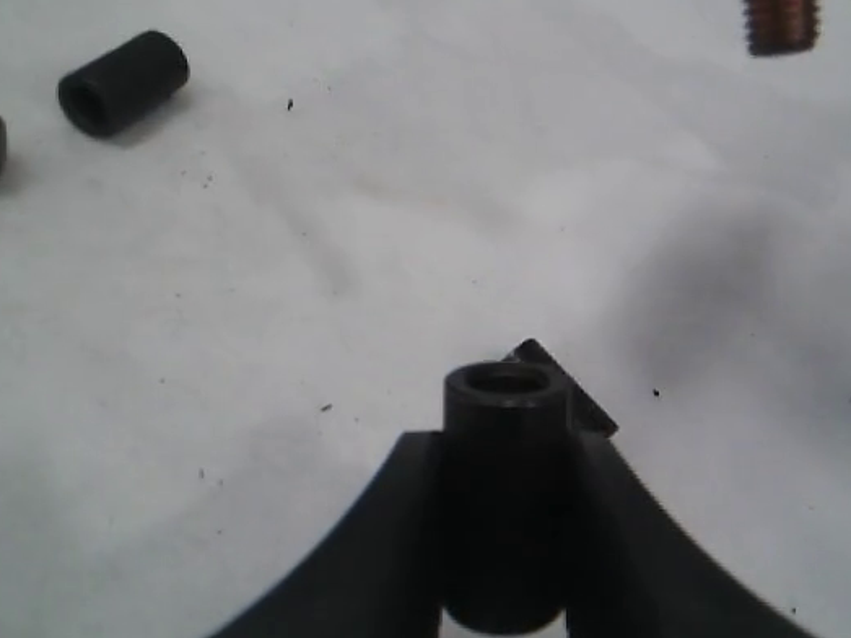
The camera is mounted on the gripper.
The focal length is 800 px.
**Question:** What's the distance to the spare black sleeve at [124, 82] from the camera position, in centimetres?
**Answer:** 21.6

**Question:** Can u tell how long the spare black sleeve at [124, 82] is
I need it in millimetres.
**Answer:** 37

